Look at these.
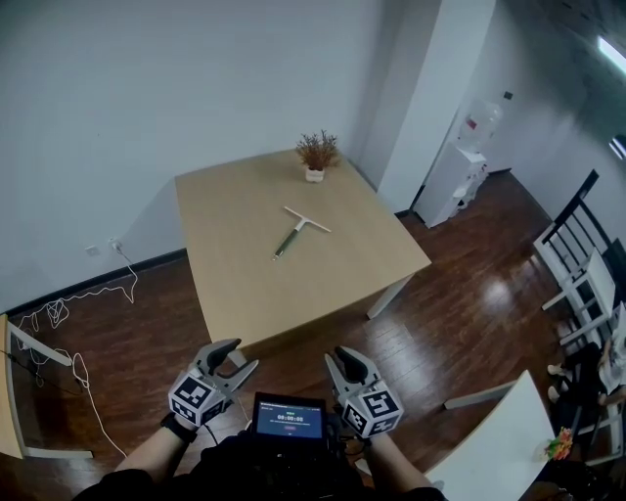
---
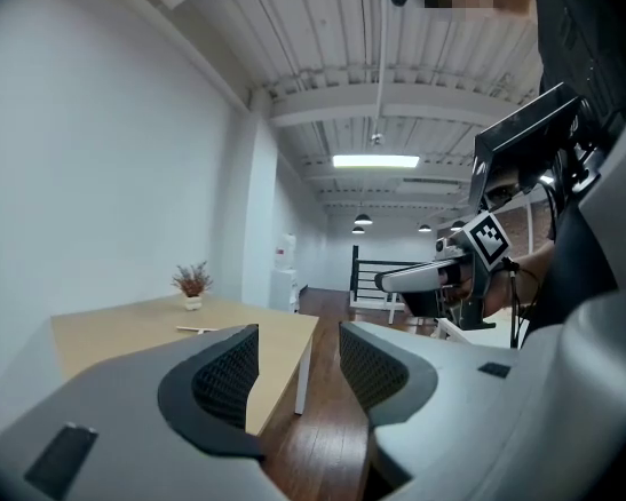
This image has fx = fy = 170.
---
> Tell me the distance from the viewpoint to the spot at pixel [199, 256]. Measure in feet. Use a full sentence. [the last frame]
The z-distance from the camera to the spot at pixel [199, 256] is 4.2 feet.
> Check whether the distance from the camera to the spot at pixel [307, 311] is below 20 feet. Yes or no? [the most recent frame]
yes
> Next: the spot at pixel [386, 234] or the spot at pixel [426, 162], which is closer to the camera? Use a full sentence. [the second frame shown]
Of the two, the spot at pixel [386, 234] and the spot at pixel [426, 162], the one nearest the camera is the spot at pixel [426, 162].
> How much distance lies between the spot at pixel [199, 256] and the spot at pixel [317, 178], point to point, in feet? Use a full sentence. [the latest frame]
Measured point to point, the spot at pixel [199, 256] and the spot at pixel [317, 178] are 10.1 feet apart.
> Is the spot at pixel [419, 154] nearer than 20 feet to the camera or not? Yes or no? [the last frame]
yes
